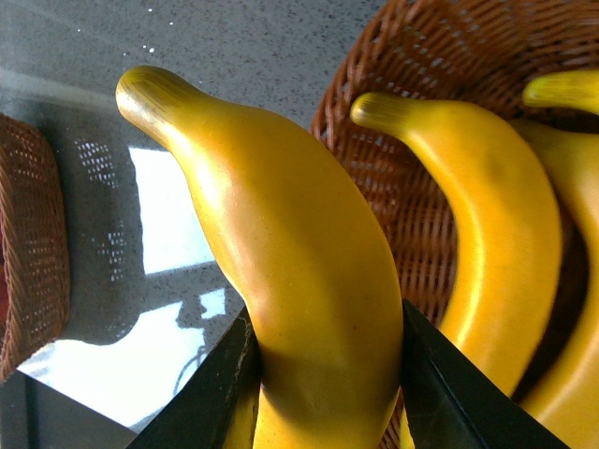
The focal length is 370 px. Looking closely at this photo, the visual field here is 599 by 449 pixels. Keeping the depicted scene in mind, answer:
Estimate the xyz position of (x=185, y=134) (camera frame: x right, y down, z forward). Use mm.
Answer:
(-27, -23, 89)

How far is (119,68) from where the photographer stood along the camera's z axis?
364 mm

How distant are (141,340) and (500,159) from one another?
363mm

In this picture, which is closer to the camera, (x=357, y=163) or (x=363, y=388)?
(x=363, y=388)

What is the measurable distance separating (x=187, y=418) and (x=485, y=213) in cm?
13.9

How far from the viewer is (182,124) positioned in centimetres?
9.0

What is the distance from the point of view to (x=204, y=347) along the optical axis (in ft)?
1.09

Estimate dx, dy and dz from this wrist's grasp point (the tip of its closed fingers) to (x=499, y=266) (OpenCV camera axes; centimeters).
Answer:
(7.5, -0.7, 5.4)

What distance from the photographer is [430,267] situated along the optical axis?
212 mm

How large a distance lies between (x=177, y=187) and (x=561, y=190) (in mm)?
285

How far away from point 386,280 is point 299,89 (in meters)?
0.21

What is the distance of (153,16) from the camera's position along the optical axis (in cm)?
33.3

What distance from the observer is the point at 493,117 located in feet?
0.50

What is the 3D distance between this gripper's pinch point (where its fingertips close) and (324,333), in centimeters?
2.2

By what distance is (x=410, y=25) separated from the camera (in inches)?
6.37

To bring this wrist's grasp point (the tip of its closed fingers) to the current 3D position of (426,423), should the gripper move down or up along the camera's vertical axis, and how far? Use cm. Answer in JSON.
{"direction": "down", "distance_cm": 2.1}

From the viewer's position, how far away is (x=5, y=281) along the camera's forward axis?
40.7 cm

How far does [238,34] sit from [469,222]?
230 millimetres

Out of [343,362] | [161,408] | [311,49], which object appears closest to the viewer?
[343,362]

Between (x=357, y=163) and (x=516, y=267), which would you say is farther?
(x=357, y=163)

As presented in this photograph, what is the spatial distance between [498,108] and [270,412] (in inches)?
7.05

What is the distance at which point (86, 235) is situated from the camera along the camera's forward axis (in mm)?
416

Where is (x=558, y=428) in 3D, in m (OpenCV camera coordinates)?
(0.106, 0.082, 0.152)

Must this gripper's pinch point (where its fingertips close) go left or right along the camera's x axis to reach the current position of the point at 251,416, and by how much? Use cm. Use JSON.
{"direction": "left", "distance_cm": 1.9}

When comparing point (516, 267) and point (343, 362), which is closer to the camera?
point (343, 362)

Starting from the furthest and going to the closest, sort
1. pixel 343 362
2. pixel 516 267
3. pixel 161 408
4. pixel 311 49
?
pixel 161 408
pixel 311 49
pixel 516 267
pixel 343 362

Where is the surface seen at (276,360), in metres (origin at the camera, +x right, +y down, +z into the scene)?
(-0.005, 0.030, 0.084)
